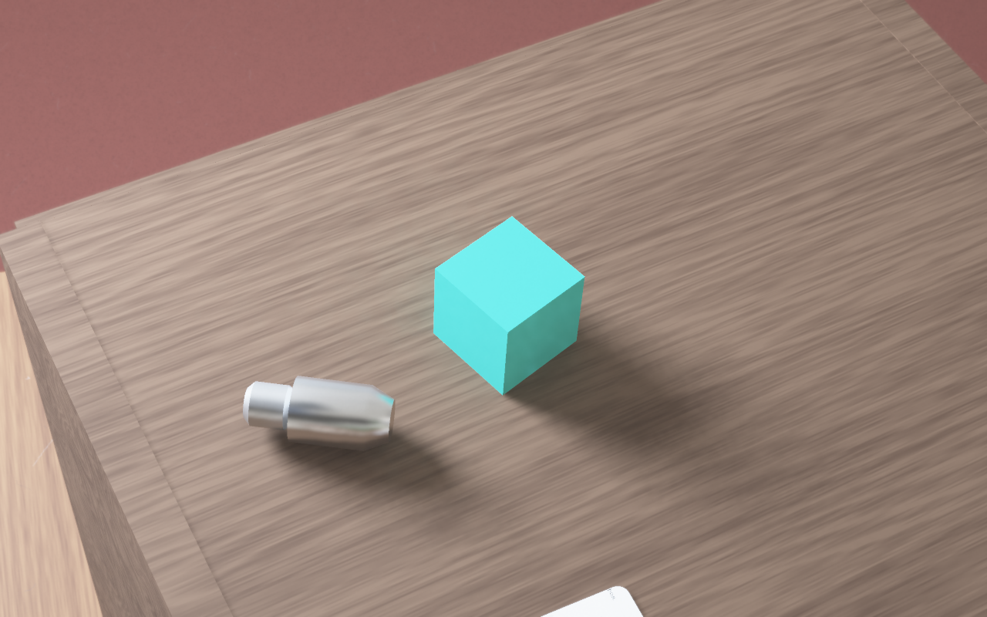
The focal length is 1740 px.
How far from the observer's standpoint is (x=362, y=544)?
49.0 centimetres

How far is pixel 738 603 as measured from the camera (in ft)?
1.587

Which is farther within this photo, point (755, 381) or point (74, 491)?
point (74, 491)

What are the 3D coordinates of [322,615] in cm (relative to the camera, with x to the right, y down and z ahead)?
(-4.7, 8.4, 47.6)

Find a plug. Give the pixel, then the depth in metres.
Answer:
[322, 412], 0.496 metres

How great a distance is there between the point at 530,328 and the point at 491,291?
1.6 cm

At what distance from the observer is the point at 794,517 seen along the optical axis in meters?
0.502

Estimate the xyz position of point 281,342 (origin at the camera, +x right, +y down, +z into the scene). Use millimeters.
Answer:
(-65, 10, 533)

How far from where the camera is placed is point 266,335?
21.04 inches

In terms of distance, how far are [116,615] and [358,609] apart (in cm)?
22.4

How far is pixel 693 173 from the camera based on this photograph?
58.4 centimetres

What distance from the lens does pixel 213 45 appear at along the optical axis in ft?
6.272

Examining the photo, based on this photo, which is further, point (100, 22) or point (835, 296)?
point (100, 22)

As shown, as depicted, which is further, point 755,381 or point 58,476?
point 58,476

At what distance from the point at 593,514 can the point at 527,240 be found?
0.277 feet

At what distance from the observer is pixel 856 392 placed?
0.530 metres

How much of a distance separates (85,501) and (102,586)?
0.085m

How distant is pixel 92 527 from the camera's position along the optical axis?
0.623 m
